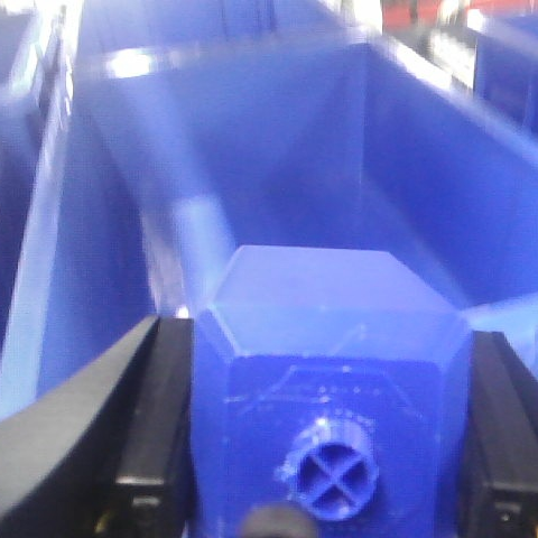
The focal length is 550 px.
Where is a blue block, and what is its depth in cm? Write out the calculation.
Pixel: (331, 374)
Edges: (192, 390), (466, 400)
Apparent size = √((466 - 192)² + (400 - 390)²) = 274 px
Real size ≈ 4.1 cm
Depth = focal length × real size / apparent size = 550 × 4.1 / 274 = 8.2 cm
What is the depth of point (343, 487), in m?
0.08
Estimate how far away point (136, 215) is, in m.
0.65
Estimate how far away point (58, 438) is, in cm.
7.1
